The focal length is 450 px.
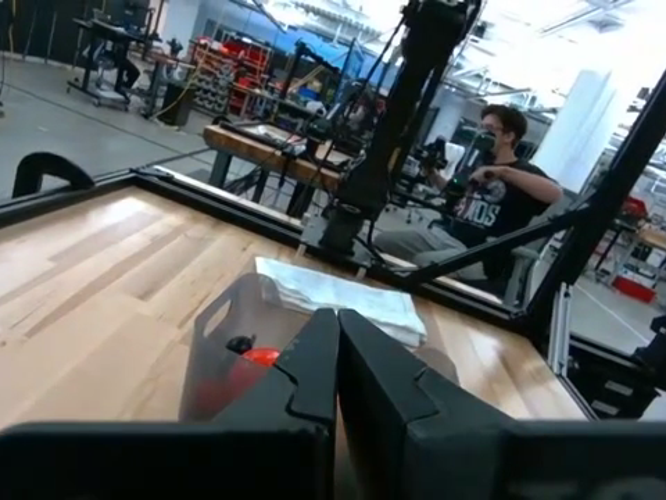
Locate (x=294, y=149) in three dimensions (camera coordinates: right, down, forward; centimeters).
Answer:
(-16.7, -43.1, 192.7)

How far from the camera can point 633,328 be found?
3.635 m

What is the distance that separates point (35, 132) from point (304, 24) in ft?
9.277

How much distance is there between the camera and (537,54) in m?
4.922

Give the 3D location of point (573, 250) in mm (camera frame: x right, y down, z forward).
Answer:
(377, 1, 730)

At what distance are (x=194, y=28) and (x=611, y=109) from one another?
4.388 meters

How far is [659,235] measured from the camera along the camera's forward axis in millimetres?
4603

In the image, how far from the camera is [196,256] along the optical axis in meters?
0.584

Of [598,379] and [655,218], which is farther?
[655,218]

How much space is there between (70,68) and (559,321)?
607.4 centimetres

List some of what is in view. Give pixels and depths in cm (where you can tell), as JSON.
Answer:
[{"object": "table", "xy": [64, 306], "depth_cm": 38.2}, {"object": "person", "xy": [505, 181]}]

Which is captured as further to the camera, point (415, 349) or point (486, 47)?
point (486, 47)

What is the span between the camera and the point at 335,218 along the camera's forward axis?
0.758 metres

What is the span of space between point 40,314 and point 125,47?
17.789 feet

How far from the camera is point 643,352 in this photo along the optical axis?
84.5cm

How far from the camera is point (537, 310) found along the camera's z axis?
2.534 feet

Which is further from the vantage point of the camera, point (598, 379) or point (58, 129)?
point (58, 129)

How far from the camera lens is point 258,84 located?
4.547 m
